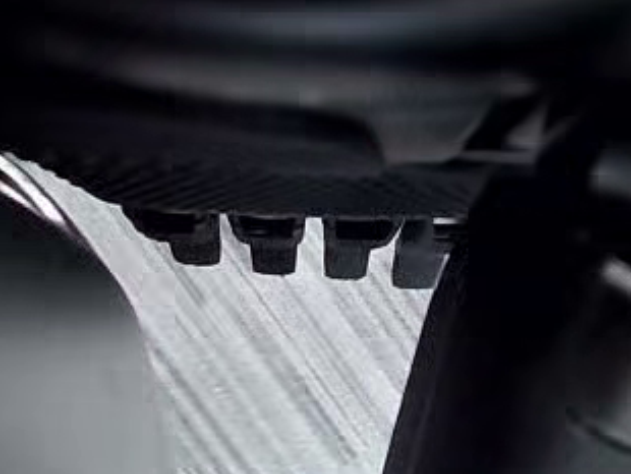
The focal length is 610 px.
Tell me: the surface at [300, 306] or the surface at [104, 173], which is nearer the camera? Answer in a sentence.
The surface at [104, 173] is in front.
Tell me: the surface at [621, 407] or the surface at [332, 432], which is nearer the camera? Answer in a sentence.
The surface at [621, 407] is in front.
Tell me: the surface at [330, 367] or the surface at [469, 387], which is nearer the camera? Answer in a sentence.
The surface at [469, 387] is in front.
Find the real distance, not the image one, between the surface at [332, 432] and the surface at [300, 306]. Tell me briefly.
roughly 0.128 m
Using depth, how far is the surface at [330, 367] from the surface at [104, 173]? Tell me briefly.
Looks like 0.533 m.
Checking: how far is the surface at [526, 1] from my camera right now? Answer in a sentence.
I'd say 0.050 m.
